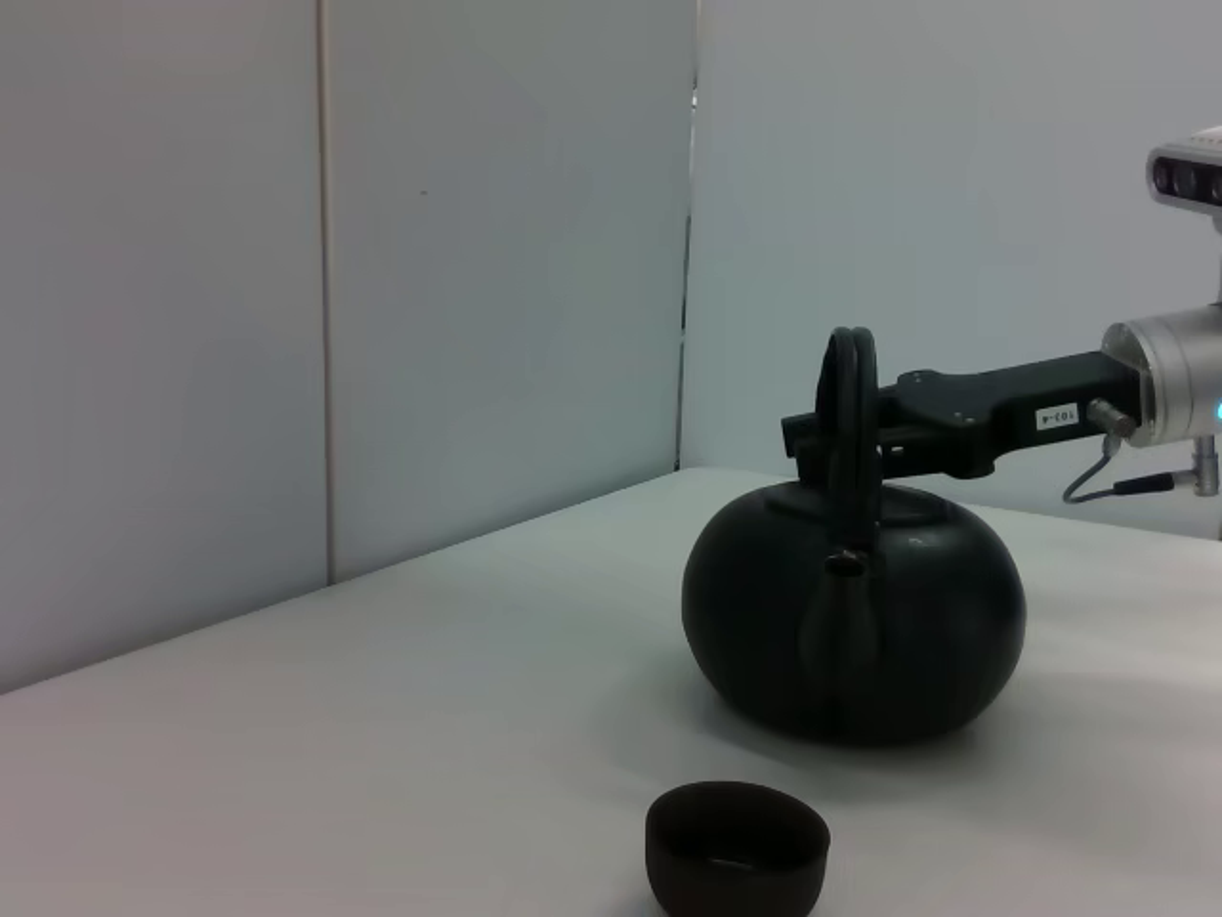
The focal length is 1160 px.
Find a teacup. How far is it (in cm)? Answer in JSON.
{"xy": [737, 853], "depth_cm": 34.7}
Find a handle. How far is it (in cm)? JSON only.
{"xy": [848, 394], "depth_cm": 42.3}
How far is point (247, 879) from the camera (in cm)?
34.8
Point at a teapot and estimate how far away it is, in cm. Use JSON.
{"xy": [856, 614], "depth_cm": 38.9}
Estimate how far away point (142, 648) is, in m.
0.534
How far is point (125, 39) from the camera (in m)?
0.482
